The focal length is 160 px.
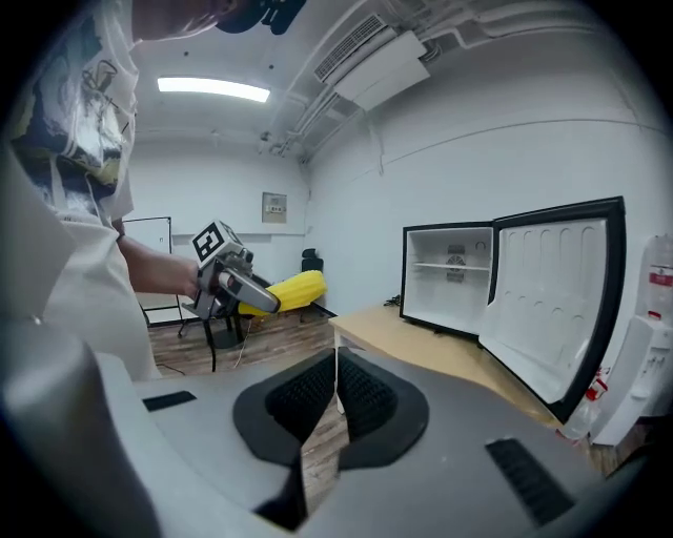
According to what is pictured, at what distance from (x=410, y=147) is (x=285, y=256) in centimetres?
263.1

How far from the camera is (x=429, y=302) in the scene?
813mm

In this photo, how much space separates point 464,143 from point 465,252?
1.094m

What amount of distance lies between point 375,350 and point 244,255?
55.5cm

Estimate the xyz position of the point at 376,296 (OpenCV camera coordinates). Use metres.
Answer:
(0.473, 0.356, 1.865)

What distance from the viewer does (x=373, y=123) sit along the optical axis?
161.3 centimetres

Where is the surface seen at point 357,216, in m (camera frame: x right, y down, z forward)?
(0.257, -0.672, 2.054)

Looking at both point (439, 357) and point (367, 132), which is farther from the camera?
point (367, 132)

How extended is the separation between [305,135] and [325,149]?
447mm

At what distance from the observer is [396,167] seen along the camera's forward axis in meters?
1.496

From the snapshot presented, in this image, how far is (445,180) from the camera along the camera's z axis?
1122mm

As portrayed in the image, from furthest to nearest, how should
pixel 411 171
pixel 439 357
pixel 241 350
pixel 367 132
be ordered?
pixel 367 132, pixel 241 350, pixel 411 171, pixel 439 357

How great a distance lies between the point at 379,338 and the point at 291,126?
3.038m

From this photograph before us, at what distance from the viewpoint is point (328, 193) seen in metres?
2.546

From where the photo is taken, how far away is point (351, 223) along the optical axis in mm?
2143

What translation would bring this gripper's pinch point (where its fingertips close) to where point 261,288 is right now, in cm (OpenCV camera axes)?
(-10.2, -2.3, 10.6)

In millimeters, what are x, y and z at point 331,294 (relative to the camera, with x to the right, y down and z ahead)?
(-100, 463, 2650)

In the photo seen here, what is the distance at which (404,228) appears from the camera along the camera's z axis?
0.723 meters

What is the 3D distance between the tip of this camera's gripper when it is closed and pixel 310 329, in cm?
229.8

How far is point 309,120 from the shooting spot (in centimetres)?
184.9

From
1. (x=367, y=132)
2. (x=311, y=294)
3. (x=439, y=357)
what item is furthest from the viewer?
(x=367, y=132)

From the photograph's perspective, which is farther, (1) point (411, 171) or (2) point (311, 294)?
(1) point (411, 171)

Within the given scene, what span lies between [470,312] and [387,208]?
134.7cm

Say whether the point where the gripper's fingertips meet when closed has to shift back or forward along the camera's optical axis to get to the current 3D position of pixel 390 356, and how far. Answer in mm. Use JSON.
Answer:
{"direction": "forward", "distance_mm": 401}

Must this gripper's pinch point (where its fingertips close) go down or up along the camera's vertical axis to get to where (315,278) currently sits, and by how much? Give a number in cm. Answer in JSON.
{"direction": "up", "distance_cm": 3.6}

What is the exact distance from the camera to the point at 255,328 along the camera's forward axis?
6.997 feet

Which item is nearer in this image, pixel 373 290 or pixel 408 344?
pixel 408 344
